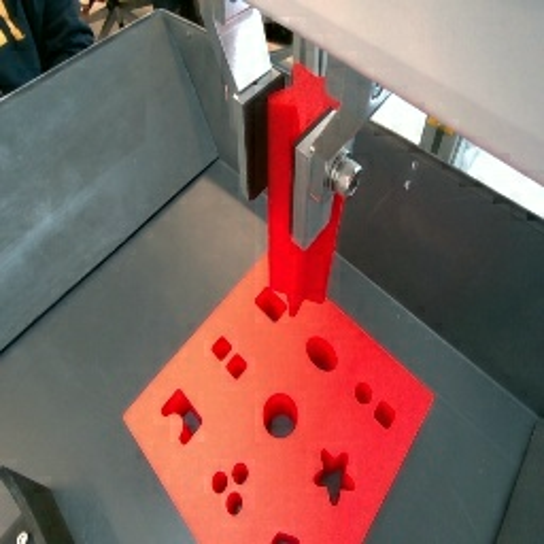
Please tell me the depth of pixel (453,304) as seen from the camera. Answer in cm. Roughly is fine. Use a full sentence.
Pixel (453,304) lies at roughly 38 cm from the camera.
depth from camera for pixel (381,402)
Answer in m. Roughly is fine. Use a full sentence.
From the viewpoint of this photo, pixel (381,402) is 0.34 m away.
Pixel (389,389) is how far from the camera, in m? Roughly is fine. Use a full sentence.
Pixel (389,389) has a depth from the camera of 0.34 m.
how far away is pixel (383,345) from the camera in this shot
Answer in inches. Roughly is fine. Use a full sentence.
Pixel (383,345) is at a depth of 16 in.
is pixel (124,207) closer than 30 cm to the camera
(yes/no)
No
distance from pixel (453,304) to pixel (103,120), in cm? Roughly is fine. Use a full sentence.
The distance from pixel (453,304) to pixel (103,120) is 51 cm.
